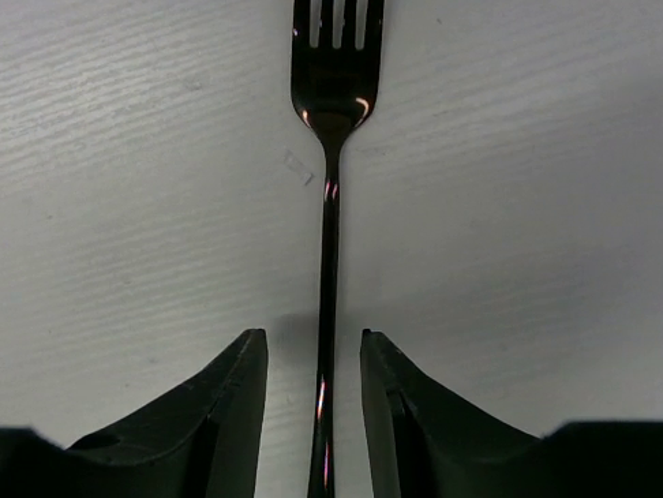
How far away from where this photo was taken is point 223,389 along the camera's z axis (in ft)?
0.322

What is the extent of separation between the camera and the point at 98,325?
158 millimetres

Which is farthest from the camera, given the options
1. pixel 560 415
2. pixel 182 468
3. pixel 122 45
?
pixel 560 415

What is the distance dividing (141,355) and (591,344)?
0.136 metres

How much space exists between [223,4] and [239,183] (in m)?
0.047

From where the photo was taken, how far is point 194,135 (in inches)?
5.83

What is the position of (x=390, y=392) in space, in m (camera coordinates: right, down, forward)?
(0.011, 0.027, 0.099)

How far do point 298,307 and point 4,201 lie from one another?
90mm

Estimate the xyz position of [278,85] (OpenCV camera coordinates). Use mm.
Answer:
(-14, -44, 146)

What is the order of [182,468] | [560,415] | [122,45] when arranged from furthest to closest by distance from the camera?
[560,415] → [122,45] → [182,468]

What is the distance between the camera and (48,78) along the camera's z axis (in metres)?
0.144

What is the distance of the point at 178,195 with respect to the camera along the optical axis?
151 mm

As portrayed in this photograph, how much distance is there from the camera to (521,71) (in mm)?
148

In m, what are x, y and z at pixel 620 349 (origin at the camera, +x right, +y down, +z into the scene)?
(0.087, 0.031, 0.163)

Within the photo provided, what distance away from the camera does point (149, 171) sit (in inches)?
5.89

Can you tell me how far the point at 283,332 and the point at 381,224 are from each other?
0.043m

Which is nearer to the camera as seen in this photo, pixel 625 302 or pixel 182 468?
pixel 182 468

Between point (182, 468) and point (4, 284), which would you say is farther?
point (4, 284)

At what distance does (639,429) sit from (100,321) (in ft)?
0.499

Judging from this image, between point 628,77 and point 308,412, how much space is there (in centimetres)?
13.1

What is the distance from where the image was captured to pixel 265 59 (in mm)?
145

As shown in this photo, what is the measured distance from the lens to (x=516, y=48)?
0.146 metres

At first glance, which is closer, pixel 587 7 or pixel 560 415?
pixel 587 7
